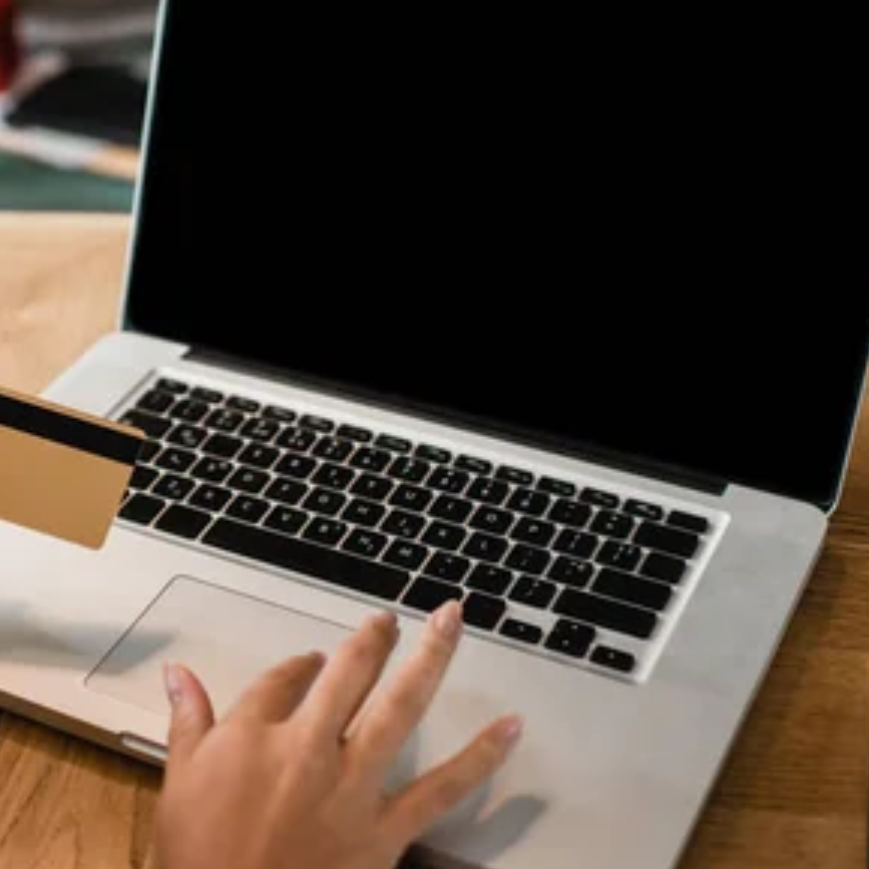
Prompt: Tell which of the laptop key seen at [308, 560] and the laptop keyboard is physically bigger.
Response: The laptop keyboard

